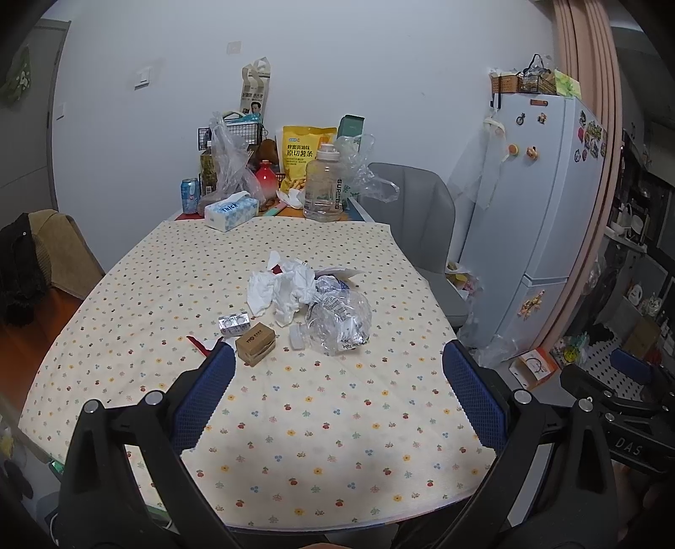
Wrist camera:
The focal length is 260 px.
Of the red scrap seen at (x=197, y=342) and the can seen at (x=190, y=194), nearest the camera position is the red scrap.
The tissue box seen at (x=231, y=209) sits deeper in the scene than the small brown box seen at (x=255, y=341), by thirty-four centimetres.
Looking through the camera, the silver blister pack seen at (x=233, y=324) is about thirty-two centimetres away.
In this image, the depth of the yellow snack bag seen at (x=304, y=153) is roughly eighty-eight centimetres.
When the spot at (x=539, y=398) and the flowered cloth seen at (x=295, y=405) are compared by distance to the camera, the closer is the flowered cloth seen at (x=295, y=405).
